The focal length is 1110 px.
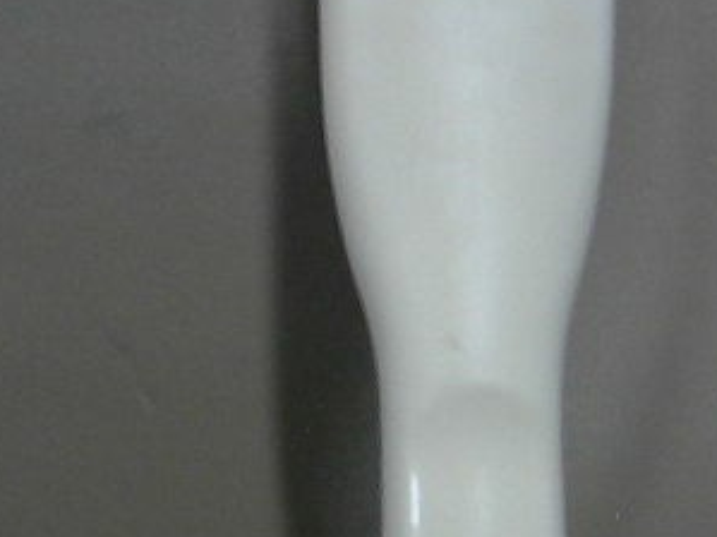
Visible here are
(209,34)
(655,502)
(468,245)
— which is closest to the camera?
(468,245)

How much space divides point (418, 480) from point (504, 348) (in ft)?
0.070

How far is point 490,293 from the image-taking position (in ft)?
0.498

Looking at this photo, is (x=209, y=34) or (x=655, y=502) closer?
(x=209, y=34)

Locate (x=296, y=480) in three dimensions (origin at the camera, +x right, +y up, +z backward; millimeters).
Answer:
(-16, -56, -293)

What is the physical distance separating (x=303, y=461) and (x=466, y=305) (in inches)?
5.94

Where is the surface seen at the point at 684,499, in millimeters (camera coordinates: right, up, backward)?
(87, -62, -298)

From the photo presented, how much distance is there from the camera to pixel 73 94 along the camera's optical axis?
0.277m

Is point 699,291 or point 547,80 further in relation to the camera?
point 699,291

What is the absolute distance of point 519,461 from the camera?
15.1 cm

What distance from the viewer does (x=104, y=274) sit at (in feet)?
0.931

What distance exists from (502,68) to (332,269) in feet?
0.457

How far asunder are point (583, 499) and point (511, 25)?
178mm

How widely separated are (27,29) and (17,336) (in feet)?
0.255

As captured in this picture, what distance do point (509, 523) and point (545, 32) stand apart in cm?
6.7

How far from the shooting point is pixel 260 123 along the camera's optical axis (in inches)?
10.99

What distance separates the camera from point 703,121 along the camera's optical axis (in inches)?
11.13

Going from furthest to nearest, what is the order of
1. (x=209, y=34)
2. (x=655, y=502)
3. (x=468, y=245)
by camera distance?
(x=655, y=502)
(x=209, y=34)
(x=468, y=245)

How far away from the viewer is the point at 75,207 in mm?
281

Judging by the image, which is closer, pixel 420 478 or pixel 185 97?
pixel 420 478

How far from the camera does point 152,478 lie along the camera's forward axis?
292 mm

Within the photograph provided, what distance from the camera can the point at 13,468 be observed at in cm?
29.0

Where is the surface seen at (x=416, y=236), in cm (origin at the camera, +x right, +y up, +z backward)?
(0.8, 0.5, -15.3)
